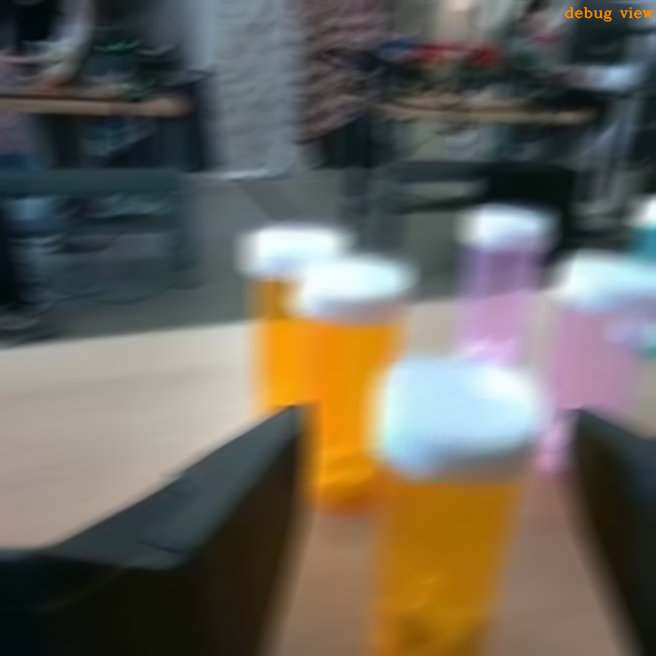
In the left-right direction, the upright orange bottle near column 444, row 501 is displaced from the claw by 0.3cm to the left.
